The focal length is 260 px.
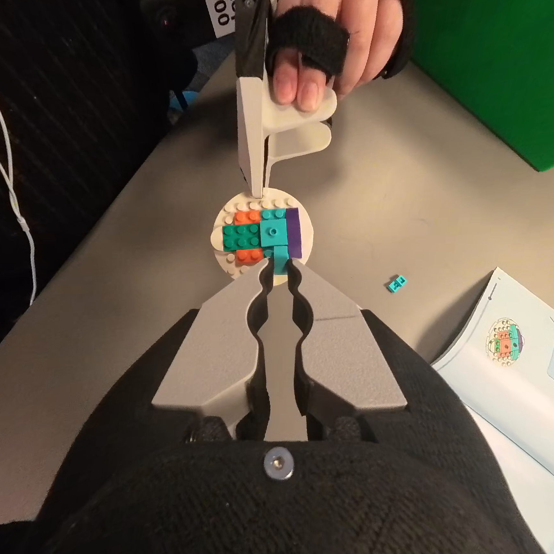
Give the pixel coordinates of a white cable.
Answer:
(9, 183)

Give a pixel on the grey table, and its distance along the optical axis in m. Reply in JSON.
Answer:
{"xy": [390, 189], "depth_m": 0.255}

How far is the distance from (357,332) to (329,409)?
0.091 feet

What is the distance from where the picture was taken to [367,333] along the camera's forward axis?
8.4 cm

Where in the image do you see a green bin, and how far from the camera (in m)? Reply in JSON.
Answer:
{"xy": [507, 68], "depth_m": 0.216}

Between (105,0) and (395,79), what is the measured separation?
261 millimetres

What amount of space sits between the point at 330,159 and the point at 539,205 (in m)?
0.20

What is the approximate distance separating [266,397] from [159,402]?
174 mm

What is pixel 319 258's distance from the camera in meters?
0.24

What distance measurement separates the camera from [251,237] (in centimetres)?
16.1

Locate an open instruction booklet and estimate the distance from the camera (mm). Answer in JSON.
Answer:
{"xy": [521, 369], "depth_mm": 200}

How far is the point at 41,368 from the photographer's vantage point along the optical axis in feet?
0.76

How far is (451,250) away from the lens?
24.1 cm

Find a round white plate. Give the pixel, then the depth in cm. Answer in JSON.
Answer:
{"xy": [305, 234], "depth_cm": 16.1}

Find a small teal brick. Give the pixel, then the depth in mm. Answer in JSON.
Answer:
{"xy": [280, 259], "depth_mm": 157}

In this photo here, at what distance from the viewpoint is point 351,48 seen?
0.16 meters

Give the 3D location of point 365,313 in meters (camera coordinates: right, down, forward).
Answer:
(0.032, 0.014, 0.093)

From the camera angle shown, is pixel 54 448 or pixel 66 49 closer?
pixel 66 49

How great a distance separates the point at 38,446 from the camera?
0.22 m

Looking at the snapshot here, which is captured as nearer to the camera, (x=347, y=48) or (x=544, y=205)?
(x=347, y=48)

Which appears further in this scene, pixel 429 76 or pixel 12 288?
pixel 429 76

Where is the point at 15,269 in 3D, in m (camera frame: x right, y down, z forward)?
(-0.223, -0.006, 0.226)

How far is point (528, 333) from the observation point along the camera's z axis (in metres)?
0.21
